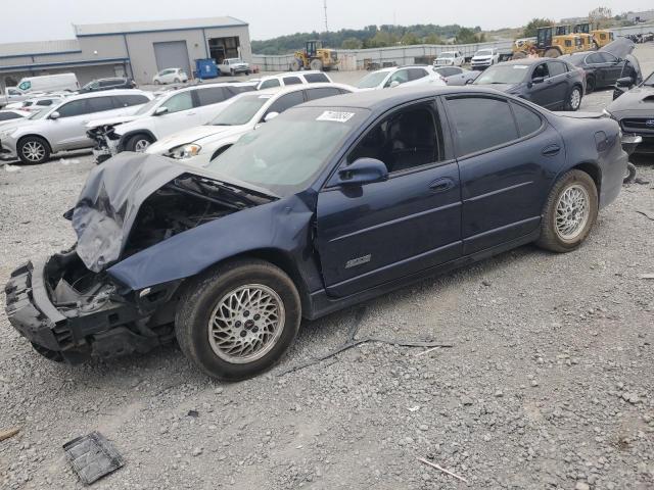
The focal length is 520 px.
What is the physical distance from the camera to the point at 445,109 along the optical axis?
13.1 ft

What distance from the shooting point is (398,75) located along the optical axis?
1568 centimetres

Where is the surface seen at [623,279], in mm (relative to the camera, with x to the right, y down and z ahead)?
(2419, 279, 4277)

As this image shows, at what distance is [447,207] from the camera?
3.88 meters

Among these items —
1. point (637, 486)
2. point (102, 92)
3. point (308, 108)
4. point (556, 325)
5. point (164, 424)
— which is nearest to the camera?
point (637, 486)

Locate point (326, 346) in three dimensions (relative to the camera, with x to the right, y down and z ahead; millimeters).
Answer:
(-4, 710, 3666)

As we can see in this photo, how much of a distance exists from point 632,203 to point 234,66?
53.6 meters

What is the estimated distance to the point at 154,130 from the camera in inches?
461

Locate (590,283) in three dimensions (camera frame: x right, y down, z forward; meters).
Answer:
(2.13, 0.31, 4.25)

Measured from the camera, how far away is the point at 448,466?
254 cm

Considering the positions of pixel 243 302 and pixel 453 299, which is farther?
pixel 453 299

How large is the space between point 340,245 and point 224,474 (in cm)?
155

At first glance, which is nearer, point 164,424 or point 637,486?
point 637,486

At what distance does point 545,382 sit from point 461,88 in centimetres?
239

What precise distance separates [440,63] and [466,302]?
38.4 metres

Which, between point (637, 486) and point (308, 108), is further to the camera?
point (308, 108)

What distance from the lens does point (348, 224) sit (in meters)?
3.48

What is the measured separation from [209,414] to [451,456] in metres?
1.38

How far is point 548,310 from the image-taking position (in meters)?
3.89

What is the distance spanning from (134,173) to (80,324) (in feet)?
3.70

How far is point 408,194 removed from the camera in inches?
146

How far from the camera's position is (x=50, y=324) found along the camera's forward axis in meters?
2.88

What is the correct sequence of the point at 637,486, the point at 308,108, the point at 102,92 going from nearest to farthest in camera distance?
the point at 637,486
the point at 308,108
the point at 102,92
